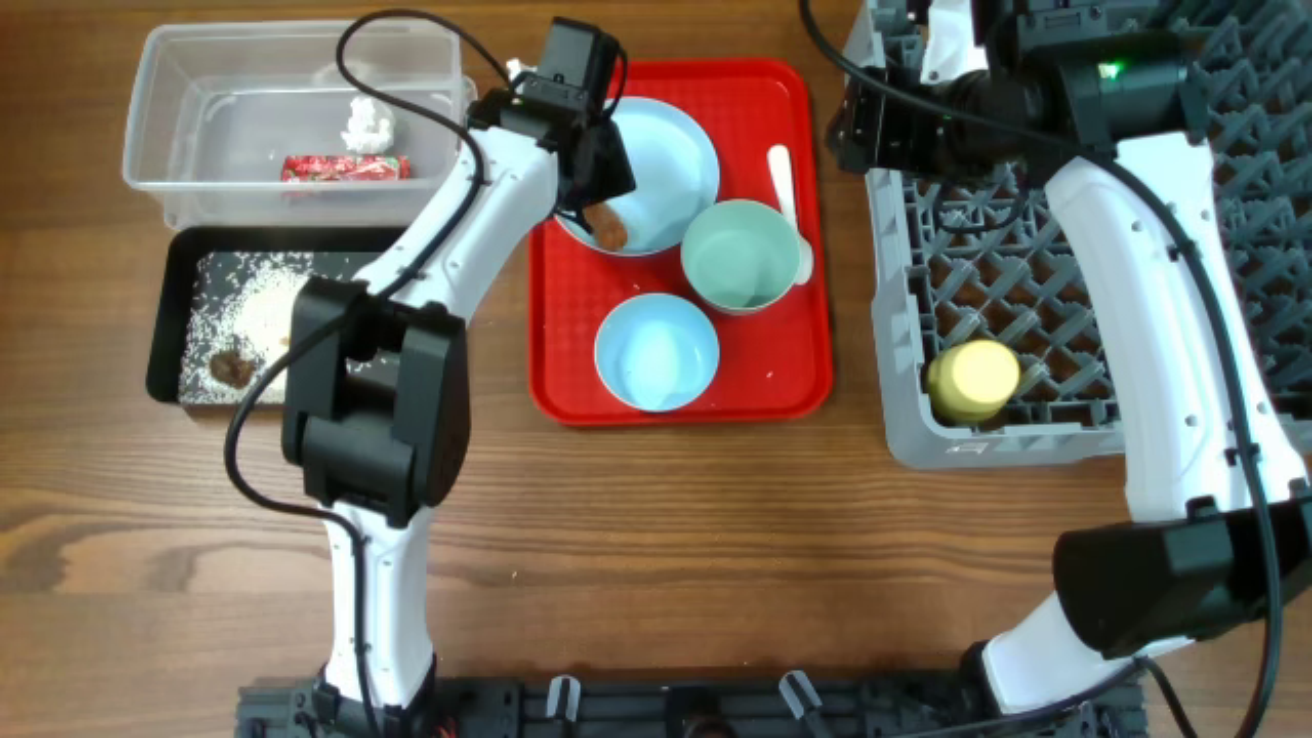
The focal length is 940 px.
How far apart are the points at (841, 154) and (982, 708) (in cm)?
42.2
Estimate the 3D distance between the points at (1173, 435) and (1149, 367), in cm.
3.3
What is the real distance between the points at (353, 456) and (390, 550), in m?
0.08
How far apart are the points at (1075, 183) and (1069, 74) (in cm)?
5.2
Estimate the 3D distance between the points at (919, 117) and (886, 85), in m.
0.03
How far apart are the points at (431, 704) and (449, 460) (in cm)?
24.9
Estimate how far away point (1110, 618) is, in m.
0.46
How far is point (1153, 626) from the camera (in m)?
0.45
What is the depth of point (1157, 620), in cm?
44.6
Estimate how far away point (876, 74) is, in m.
0.62
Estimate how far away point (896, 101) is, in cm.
61.5
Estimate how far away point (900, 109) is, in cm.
61.6
